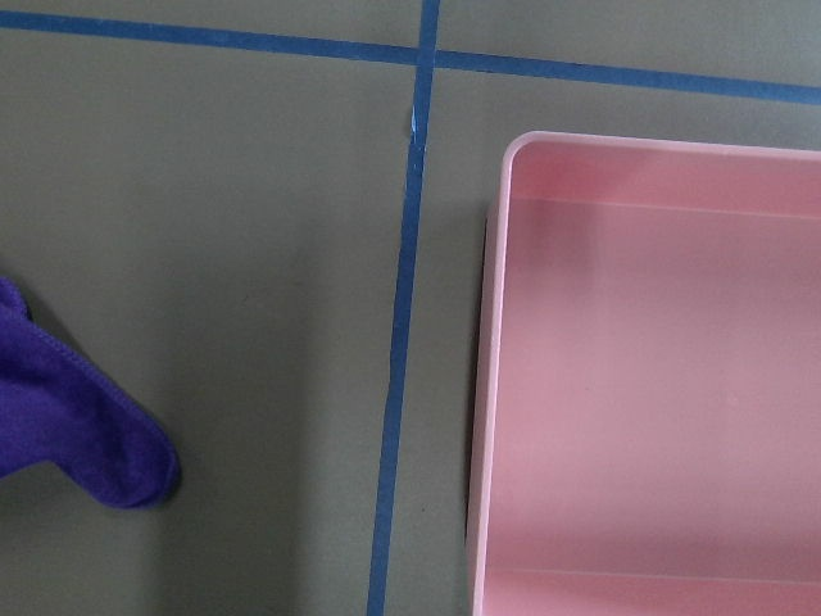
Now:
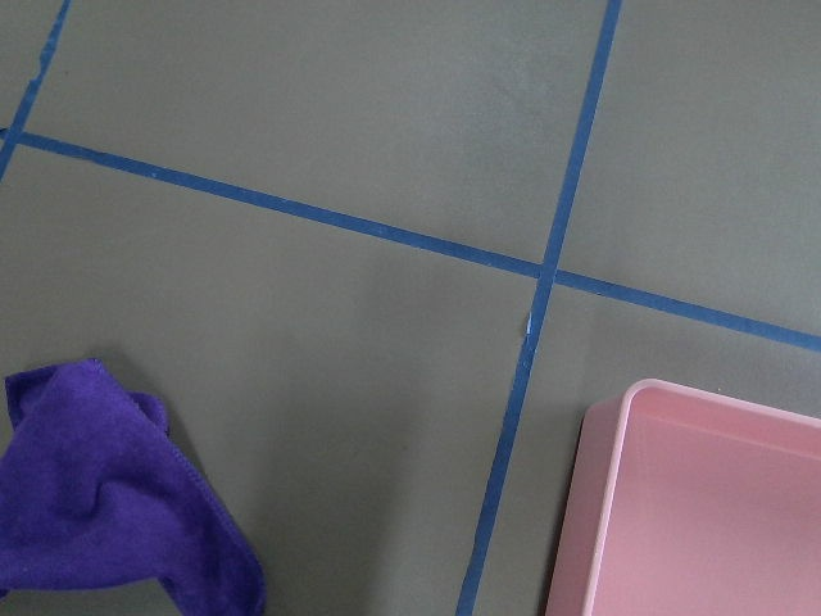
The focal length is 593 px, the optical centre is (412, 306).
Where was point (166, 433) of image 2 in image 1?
[25, 315]
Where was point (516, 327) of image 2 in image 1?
[400, 127]
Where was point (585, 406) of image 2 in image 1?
[487, 202]
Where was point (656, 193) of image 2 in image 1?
out of view
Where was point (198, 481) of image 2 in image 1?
[75, 360]
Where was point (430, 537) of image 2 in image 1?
[342, 370]
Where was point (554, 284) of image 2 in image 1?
[436, 68]
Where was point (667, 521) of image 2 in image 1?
[589, 307]
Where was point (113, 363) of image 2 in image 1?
out of view
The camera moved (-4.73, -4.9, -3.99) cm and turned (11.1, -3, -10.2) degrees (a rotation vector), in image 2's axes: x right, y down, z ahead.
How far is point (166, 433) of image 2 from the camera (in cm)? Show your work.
In image 1: (25, 315)
Lens distortion: small
Without the rotation = (25, 315) rotated by (-11.1, 3, 10.2) degrees = (58, 364)
Disparity in x = 58 - 166 = -108 px
Pixels from centre = 58 - 412 = -354 px
Depth = (focal length * move right - pixels from centre * move ahead) / disparity = (593 * (-4.73) - (-354) * (-3.99)) / (-108) = (-2804.89 - 1412.46) / (-108) = -4217.35 / (-108) = 39.0 cm
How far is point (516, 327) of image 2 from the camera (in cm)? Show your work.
In image 1: (400, 127)
Lens distortion: small
Without the rotation = (400, 127) rotated by (-11.1, 3, 10.2) degrees = (452, 249)
Disparity in y = 249 - 327 = -78 px
Pixels from centre = 249 - 306 = -57 px
Depth = (focal length * move down - pixels from centre * move ahead) / disparity = (593 * (-4.9) - (-57) * (-3.99)) / (-78) = (-2905.7 - 227.43) / (-78) = -3133.13 / (-78) = 40.2 cm
